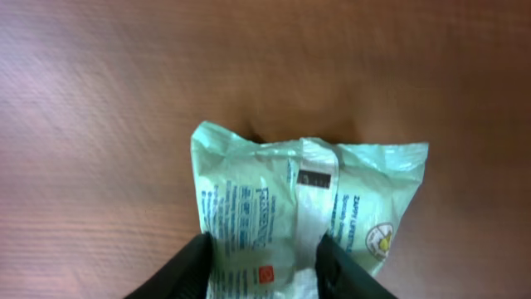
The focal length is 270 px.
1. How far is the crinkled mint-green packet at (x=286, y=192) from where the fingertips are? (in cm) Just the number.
2.2
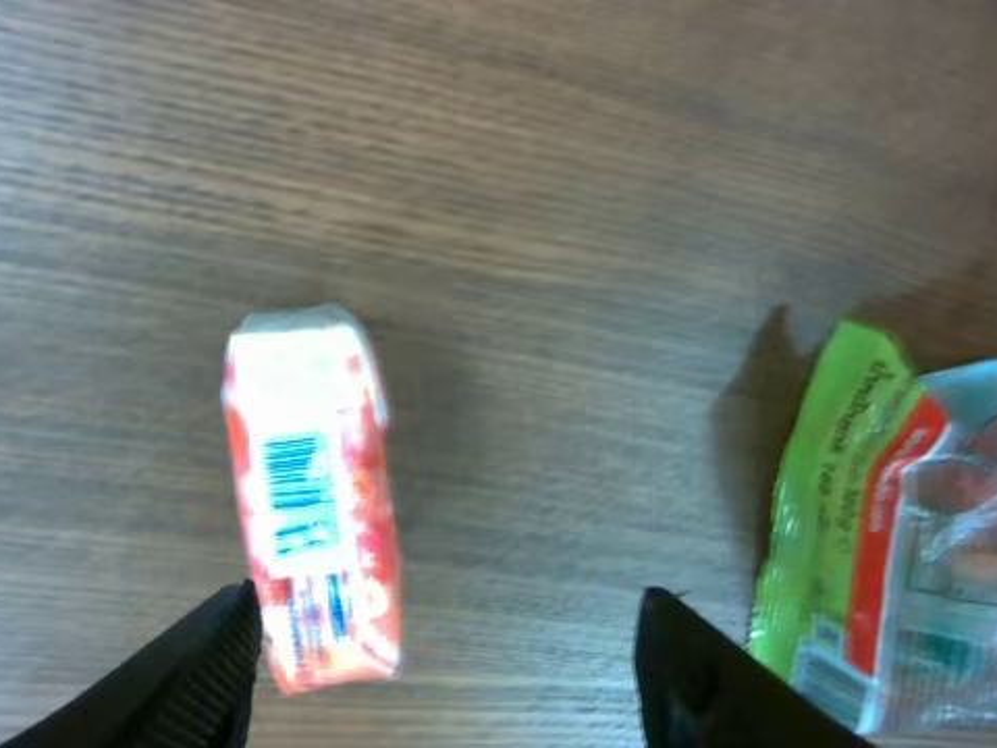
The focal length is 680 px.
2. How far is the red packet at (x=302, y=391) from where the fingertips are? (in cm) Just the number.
5.0
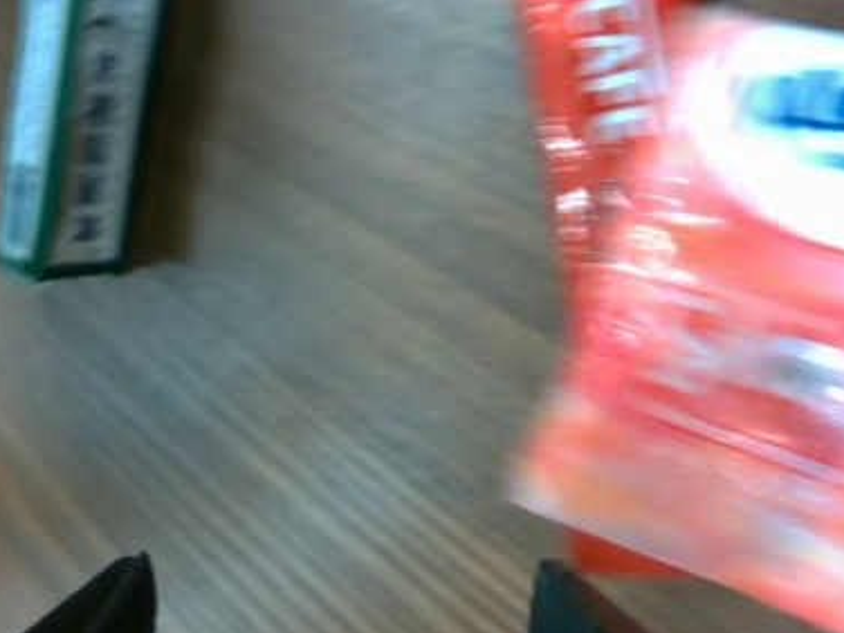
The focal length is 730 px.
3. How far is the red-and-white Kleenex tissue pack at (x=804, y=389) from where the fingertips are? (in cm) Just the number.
6.4
